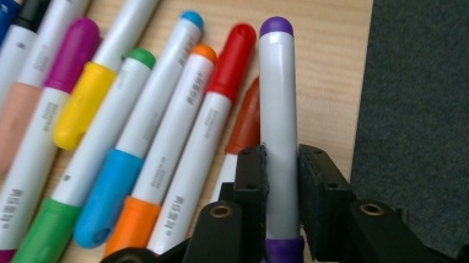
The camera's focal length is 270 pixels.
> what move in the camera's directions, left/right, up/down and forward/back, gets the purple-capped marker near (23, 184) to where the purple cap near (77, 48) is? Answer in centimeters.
1.4 cm right, then 7.4 cm up, then 1.8 cm forward
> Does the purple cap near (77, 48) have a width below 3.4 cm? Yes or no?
yes
